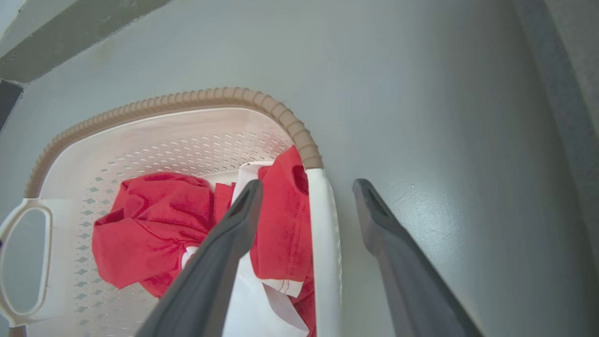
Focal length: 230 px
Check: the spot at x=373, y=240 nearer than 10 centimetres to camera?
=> yes
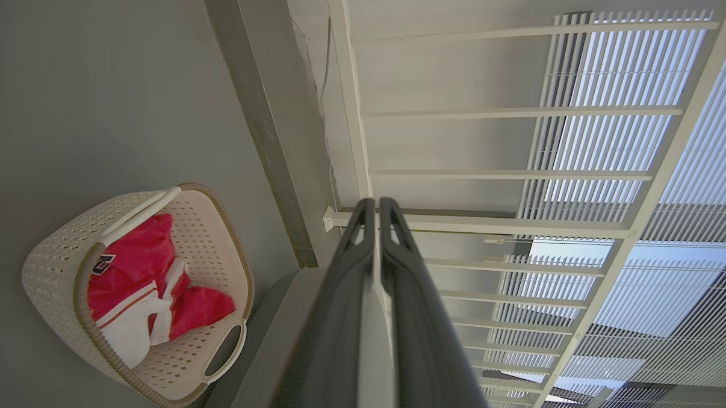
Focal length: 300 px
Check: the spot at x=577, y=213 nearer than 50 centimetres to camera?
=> no
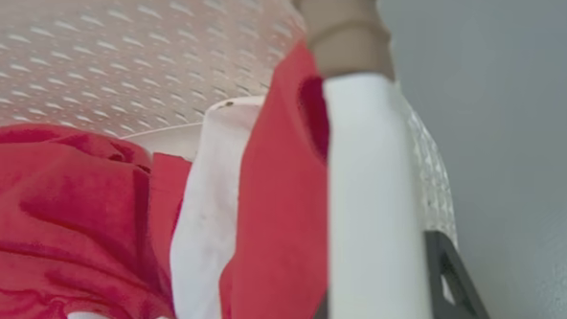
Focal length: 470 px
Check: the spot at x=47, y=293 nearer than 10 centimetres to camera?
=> no
